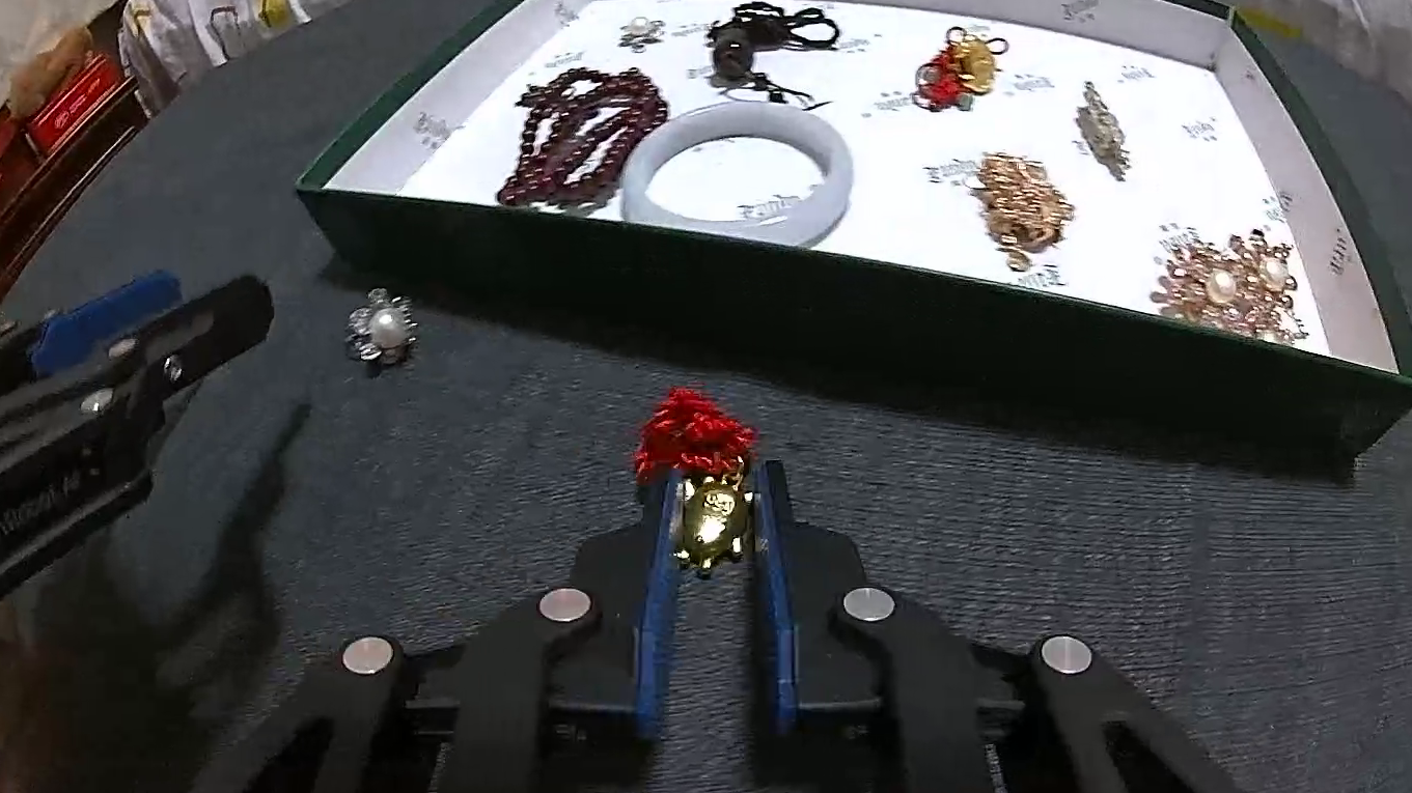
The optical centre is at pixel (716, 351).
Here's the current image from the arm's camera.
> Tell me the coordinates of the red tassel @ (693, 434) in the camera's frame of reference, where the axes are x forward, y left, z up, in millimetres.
(133, 5, -23)
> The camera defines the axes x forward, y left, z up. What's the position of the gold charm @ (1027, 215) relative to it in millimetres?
(164, -87, 31)
